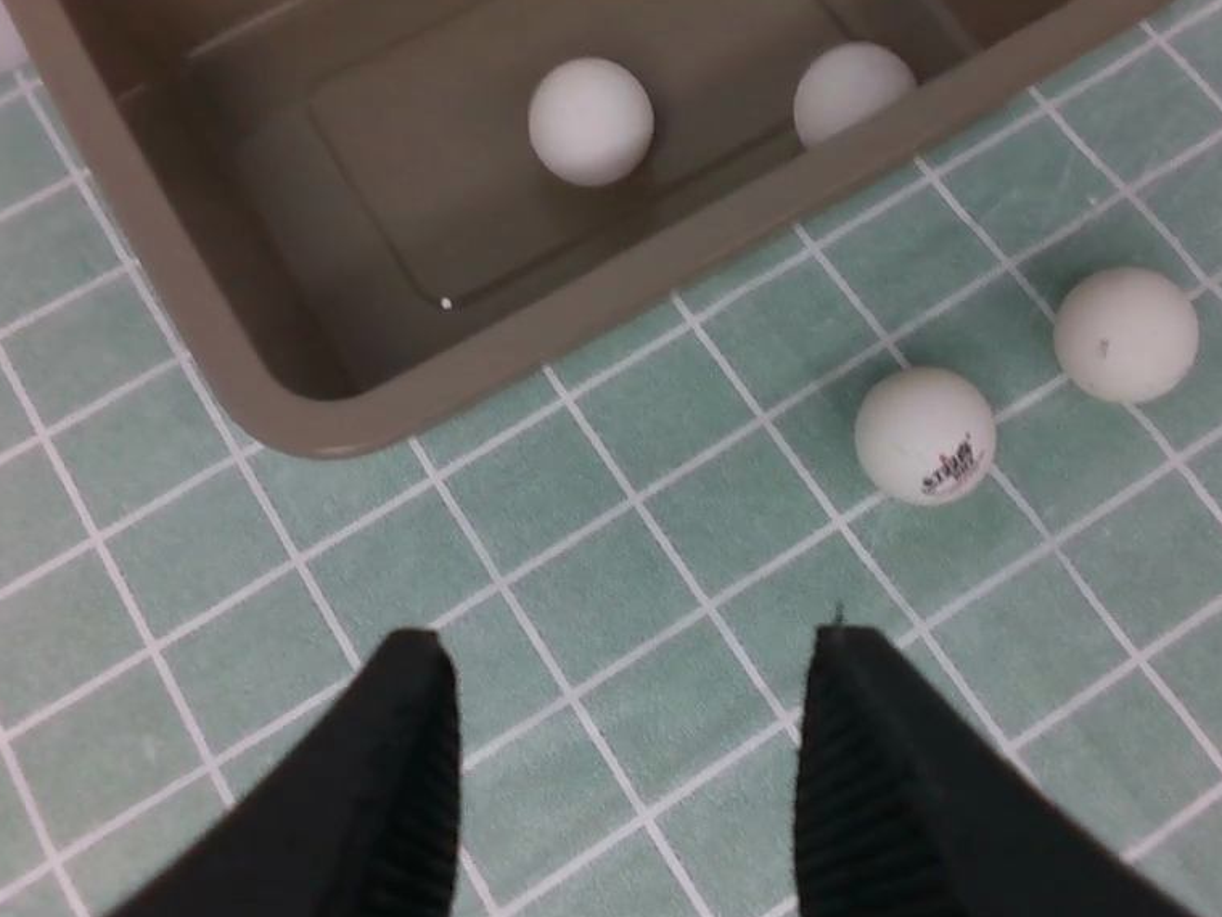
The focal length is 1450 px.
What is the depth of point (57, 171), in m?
0.497
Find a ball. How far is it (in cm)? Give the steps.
Position in the image: (1124, 317)
Edge pixels: (1126, 267), (1126, 402)
Size in the image = 402 - 267 = 135 px
Physical size ≈ 4.0 cm
Distance = focal length × physical size / size in the image = 1450 × 4.0 / 135 = 43.0 cm
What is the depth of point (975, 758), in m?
0.092
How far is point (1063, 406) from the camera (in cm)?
44.9
